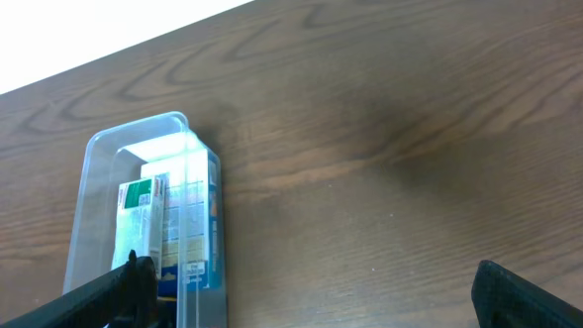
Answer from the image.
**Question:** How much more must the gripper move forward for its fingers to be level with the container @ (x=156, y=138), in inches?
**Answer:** 11.7

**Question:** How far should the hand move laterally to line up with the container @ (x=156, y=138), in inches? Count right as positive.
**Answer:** -7.6

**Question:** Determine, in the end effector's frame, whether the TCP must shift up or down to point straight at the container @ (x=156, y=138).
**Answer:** down

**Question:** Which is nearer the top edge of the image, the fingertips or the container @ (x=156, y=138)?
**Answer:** the container @ (x=156, y=138)

